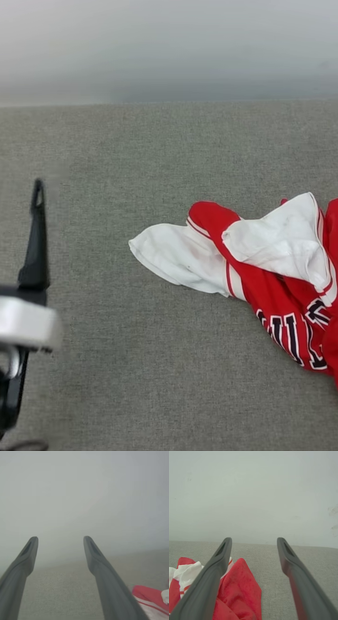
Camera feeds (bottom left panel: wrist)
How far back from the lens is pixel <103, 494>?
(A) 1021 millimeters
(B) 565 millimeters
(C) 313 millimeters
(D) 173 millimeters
B
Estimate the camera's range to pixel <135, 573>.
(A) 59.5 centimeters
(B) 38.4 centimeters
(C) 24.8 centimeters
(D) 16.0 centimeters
B
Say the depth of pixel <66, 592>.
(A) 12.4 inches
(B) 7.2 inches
A
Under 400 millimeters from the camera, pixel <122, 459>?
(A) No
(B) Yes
A
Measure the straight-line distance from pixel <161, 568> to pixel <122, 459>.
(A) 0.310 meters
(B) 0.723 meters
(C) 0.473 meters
C
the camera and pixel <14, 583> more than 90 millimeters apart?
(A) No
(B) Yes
A
